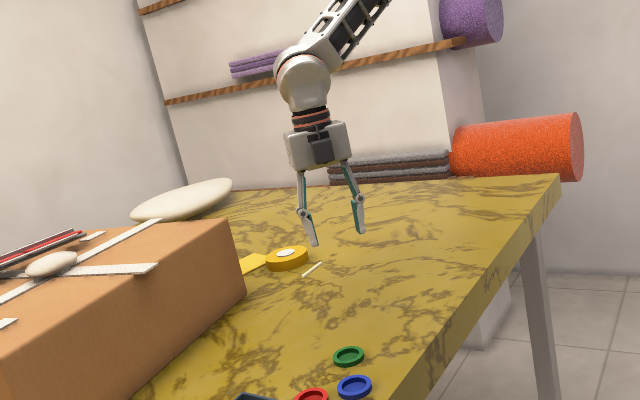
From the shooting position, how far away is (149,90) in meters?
2.587

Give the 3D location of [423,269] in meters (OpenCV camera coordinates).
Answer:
(0.188, 0.126, 1.016)

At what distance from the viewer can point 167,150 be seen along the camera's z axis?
8.725 ft

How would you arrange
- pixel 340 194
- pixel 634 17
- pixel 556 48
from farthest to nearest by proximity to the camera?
pixel 556 48, pixel 634 17, pixel 340 194

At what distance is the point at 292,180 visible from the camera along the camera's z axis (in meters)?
2.305

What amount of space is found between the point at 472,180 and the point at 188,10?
1447 millimetres

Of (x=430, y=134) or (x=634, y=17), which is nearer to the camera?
(x=430, y=134)

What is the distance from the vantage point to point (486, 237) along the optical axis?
110.0 centimetres

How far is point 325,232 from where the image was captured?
53.51 inches

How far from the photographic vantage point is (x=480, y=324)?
6.706 ft

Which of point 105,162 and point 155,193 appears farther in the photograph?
point 155,193

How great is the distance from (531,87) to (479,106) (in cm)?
38.3

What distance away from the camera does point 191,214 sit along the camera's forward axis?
177.0cm

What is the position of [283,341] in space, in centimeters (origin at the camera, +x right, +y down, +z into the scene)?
(-5.7, 21.9, 86.6)

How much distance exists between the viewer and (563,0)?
7.142ft

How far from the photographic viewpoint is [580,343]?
1.982 metres

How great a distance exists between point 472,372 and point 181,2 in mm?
1844

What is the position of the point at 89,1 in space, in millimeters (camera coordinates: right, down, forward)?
(-971, -836, 2354)

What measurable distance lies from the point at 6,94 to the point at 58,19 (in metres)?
0.392

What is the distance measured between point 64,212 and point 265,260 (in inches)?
54.53

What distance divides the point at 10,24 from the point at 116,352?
1794 mm

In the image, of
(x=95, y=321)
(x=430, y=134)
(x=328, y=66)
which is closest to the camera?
(x=95, y=321)

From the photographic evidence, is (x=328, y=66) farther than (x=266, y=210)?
No
